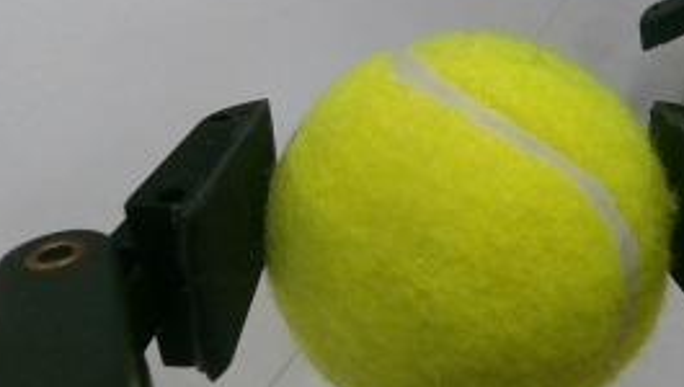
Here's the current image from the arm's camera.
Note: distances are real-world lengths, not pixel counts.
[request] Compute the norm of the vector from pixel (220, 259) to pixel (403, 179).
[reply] 3.0 cm
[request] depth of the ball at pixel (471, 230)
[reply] 7.6 cm
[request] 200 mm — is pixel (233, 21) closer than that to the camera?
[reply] nope
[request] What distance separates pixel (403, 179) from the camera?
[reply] 8.0 cm
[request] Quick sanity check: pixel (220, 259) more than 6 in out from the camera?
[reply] nope
